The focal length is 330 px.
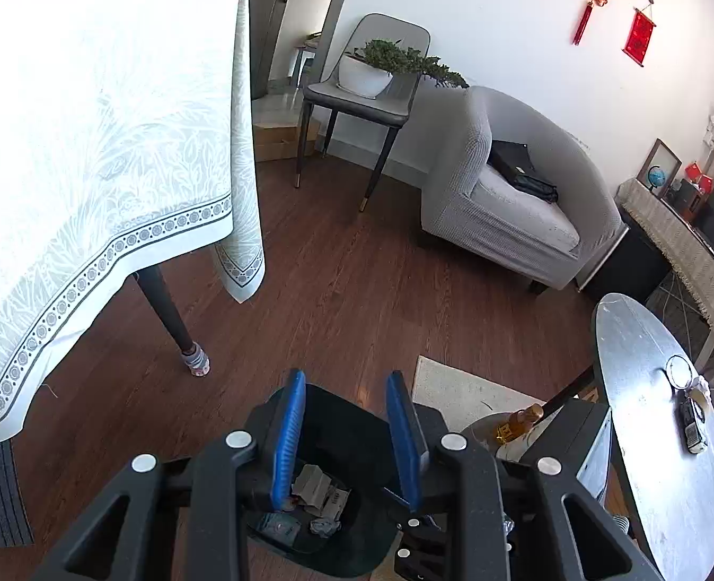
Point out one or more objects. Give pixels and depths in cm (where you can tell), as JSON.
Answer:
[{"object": "grey armchair", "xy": [508, 194], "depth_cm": 100.1}, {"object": "white cloth", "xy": [58, 157]}, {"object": "bin", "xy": [344, 412], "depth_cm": 43.2}, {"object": "round side table", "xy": [662, 423]}]

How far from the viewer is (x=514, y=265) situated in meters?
1.14

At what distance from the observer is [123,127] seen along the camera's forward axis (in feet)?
0.58

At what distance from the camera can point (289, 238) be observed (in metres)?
1.08

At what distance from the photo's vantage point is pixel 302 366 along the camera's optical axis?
757mm

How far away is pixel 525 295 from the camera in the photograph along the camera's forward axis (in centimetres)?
127.3

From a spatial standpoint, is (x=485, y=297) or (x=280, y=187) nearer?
(x=485, y=297)

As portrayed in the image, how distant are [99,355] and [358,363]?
2.149 feet

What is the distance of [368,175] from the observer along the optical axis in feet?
5.28

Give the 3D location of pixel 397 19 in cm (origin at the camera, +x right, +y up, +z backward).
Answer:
(19.9, 125.1, -111.3)

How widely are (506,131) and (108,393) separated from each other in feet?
5.57

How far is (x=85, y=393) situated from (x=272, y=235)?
758 mm

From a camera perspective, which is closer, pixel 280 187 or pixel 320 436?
pixel 320 436

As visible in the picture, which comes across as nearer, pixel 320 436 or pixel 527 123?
pixel 320 436

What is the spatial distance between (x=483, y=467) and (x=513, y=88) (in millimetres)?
1682

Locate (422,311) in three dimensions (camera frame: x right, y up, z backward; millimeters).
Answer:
(205, -66, -1010)

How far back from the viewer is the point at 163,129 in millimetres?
213

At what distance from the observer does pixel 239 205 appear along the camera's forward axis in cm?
36.6
